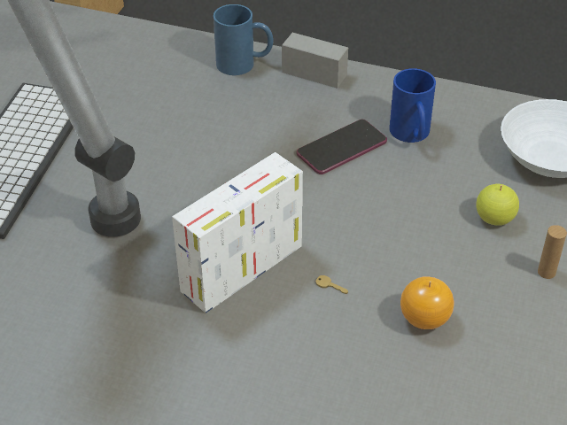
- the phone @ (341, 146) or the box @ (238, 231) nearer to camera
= box
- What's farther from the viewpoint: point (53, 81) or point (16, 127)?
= point (16, 127)
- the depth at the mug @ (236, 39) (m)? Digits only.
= 1.80
